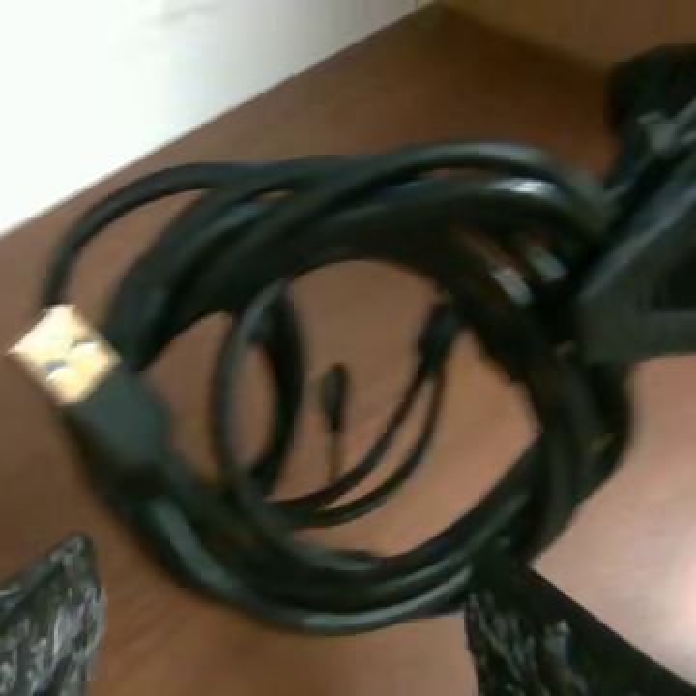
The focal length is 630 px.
Q: How long is the gold-faced USB plug from one end to the other? Use m. Reply in plain English.
A: Around 0.030 metres long.
Q: How wide should I open the fingers to get around the gold-faced USB plug? Use m. Reply in plain English.
A: 0.013 metres wide.
